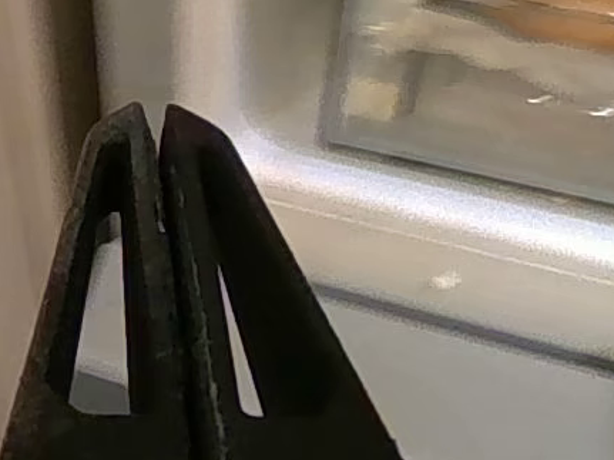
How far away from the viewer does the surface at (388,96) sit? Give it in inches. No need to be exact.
14 in
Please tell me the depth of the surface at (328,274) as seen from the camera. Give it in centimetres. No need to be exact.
37 cm
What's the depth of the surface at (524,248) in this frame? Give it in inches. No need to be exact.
14 in
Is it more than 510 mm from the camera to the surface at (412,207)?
nope
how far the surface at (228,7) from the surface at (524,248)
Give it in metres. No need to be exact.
0.13 m
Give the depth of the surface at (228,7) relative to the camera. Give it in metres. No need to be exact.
0.31 m
